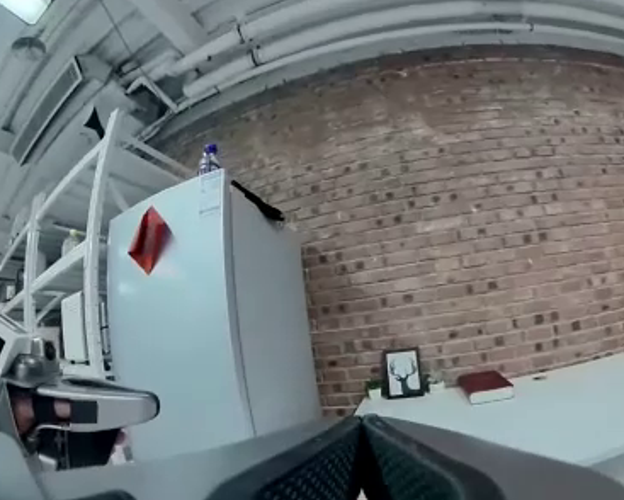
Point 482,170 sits 100.2 cm from the camera.
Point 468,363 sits 85.2 cm from the camera.
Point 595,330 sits 65.8 cm from the camera.
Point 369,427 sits 8.4 cm from the camera.
